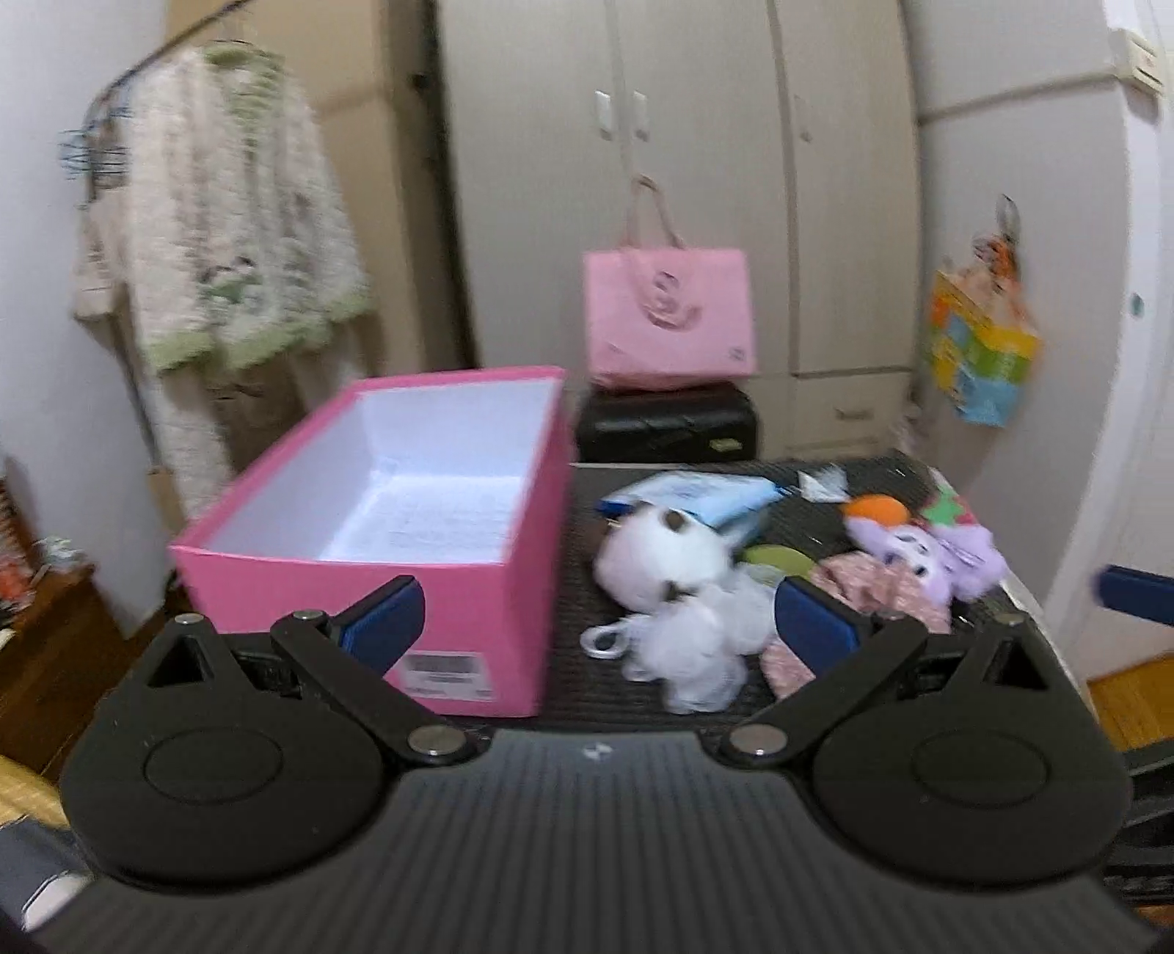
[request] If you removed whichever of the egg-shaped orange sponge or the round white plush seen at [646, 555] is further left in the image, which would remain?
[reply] the egg-shaped orange sponge
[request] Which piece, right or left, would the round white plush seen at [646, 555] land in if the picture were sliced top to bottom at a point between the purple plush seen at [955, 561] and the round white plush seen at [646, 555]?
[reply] left
